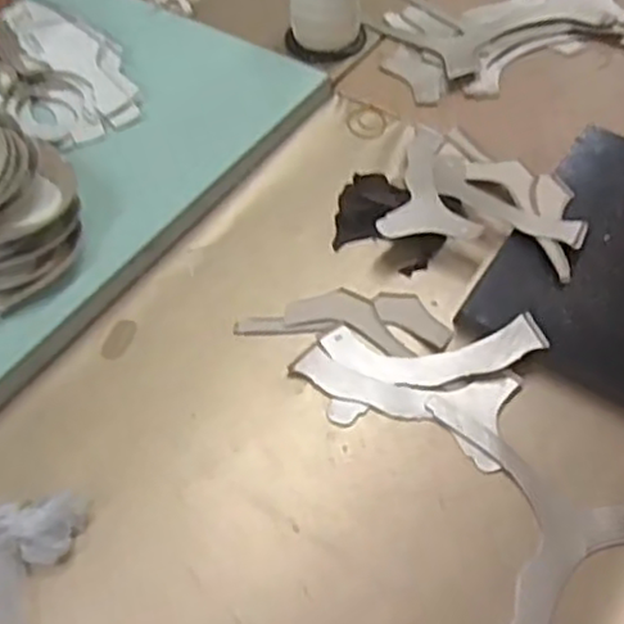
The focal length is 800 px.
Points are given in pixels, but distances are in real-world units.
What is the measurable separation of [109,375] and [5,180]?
0.643 feet

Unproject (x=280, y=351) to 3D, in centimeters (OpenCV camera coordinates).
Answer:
(-2.8, 3.5, 69.6)

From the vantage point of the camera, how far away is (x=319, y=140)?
0.854 metres

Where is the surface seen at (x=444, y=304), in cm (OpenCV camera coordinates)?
(12.1, -0.6, 72.4)

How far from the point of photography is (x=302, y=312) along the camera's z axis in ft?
2.374

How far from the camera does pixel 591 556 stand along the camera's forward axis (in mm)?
581

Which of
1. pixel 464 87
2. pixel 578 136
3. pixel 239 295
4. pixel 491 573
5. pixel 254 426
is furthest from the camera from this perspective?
pixel 464 87

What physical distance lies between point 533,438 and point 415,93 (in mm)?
452

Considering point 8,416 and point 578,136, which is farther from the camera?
point 578,136

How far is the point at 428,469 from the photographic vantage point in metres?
0.626

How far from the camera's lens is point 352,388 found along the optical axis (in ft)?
2.205

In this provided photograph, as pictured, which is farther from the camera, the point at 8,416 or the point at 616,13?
the point at 616,13

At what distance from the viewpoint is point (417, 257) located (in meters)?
0.760

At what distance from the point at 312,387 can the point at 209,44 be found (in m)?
0.450

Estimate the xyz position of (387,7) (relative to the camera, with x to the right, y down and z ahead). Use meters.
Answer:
(0.094, -0.380, 1.001)

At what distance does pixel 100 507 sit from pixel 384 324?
0.941 feet

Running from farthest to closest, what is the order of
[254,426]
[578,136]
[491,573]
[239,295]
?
[578,136] > [239,295] > [254,426] > [491,573]

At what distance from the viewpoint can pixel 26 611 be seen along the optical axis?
56.0cm

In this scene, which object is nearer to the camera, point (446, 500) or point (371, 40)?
point (446, 500)

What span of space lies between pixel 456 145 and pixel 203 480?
0.449 metres

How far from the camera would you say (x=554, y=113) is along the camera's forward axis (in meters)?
0.873

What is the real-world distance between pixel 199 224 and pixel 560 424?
15.39 inches

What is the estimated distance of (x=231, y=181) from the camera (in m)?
0.827
